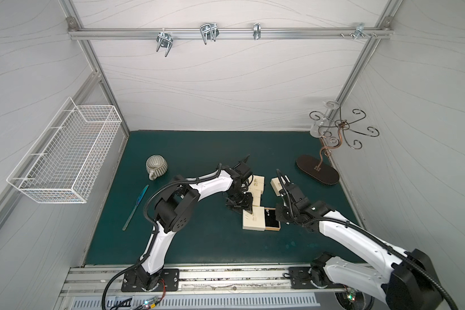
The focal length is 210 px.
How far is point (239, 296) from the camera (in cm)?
71.9
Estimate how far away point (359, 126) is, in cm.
82.3
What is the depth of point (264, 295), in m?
0.725
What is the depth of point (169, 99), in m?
1.085
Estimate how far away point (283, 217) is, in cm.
76.1
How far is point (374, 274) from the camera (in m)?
0.516
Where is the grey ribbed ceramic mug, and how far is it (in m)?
(156, 164), 1.074 m
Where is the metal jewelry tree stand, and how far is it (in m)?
(335, 126), 0.824 m
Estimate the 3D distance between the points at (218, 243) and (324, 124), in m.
0.716
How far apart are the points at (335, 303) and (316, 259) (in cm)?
18.2
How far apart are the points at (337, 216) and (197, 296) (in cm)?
53.9
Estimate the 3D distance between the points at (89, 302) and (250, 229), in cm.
63.1
